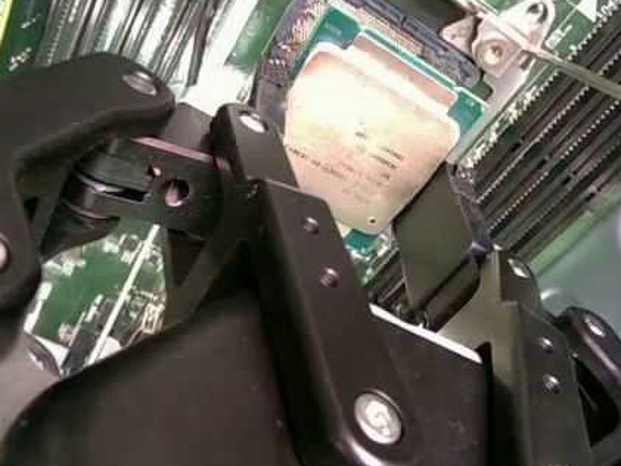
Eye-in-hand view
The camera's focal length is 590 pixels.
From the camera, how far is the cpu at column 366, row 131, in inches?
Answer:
approximately 5.7 in
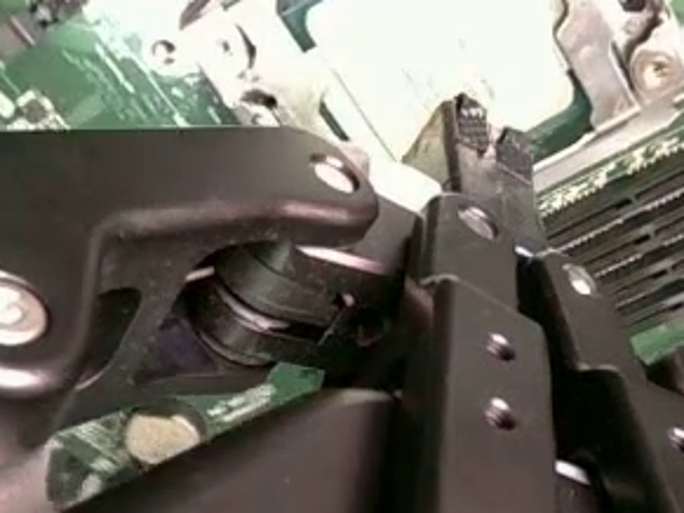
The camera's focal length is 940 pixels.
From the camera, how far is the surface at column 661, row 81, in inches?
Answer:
approximately 7.1 in
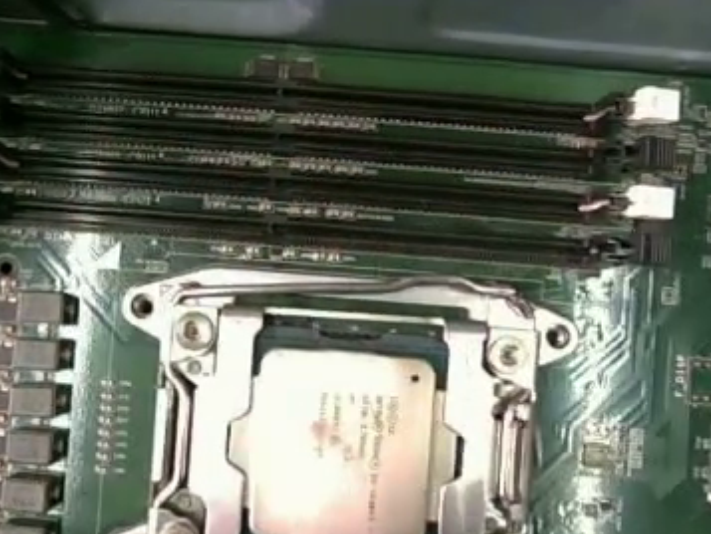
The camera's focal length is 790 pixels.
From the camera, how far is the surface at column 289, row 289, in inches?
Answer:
approximately 7.0 in
